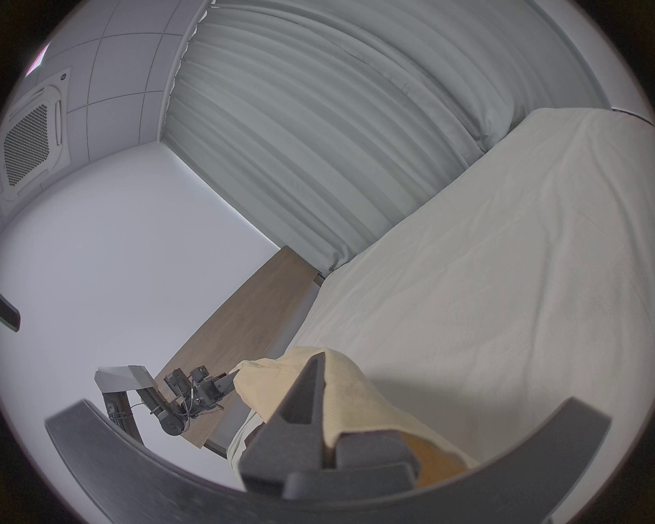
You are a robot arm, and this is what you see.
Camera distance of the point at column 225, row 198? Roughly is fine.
About 145 centimeters.
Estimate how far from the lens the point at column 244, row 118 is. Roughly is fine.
About 99 centimeters.
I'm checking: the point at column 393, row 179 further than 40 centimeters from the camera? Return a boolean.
True
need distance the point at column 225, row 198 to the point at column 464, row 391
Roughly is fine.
About 188 centimeters.
